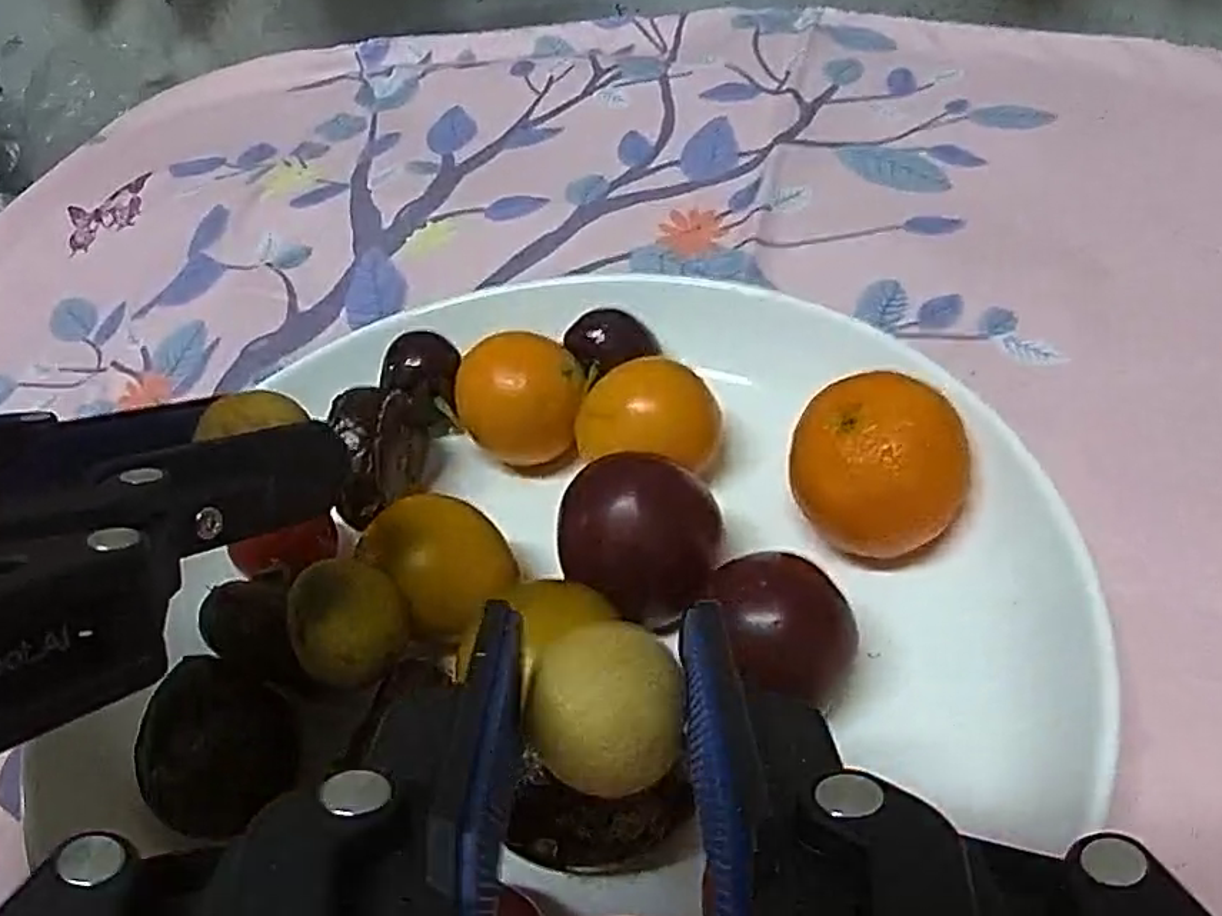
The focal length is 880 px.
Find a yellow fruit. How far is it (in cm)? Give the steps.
Pixel: (436, 545)
Opposite edges: (400, 590), (488, 519)
Size in the image = sqrt((488 - 400)^2 + (590 - 519)^2) = 113 px
Physical size: about 2.7 cm
Distance from the camera = focal length * physical size / size in the image = 880 * 2.7 / 113 = 21.0 cm
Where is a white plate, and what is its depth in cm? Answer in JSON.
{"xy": [975, 699], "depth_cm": 17.4}
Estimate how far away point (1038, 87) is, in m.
0.387
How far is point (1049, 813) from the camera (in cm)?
13.8
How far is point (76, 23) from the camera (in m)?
1.100
